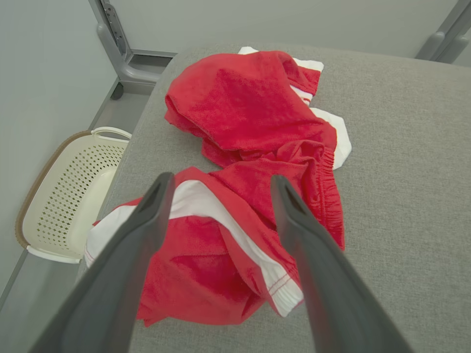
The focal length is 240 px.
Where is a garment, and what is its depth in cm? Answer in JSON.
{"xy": [222, 266], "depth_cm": 19.4}
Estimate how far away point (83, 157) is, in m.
0.599
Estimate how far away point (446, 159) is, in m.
0.272
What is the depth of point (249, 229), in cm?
16.5
